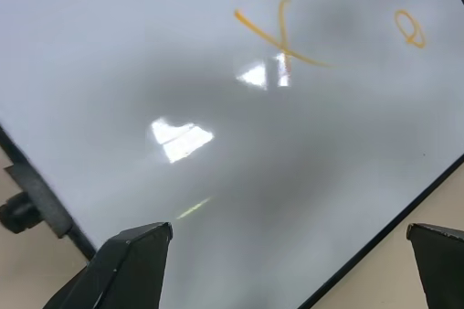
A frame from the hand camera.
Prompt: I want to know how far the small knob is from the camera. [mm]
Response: approx. 128 millimetres

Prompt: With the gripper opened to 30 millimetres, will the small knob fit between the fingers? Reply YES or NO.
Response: YES

